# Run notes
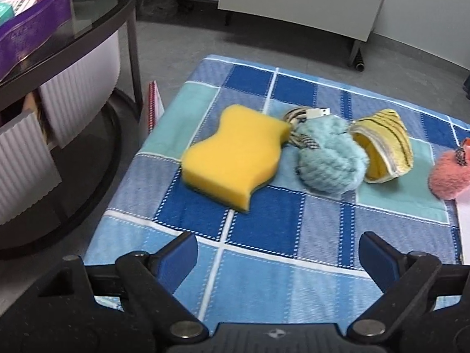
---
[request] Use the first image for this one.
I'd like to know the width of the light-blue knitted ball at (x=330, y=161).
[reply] about 5.7 centimeters
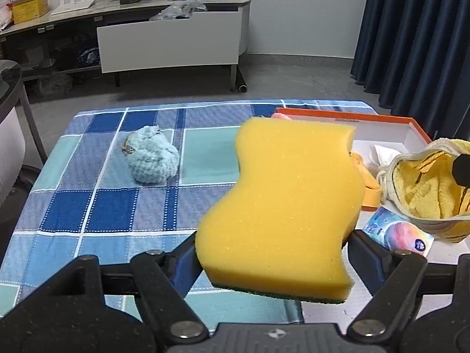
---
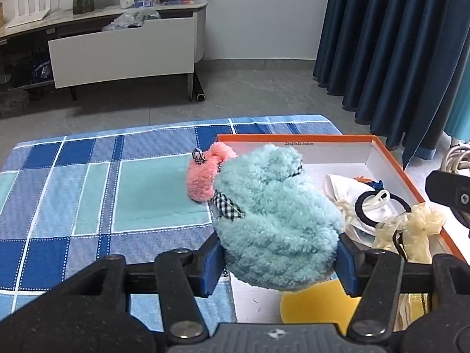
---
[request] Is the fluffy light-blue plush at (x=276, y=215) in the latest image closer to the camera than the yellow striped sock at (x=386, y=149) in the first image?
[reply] yes
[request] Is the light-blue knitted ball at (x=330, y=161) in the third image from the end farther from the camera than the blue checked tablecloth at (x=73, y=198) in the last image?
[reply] no
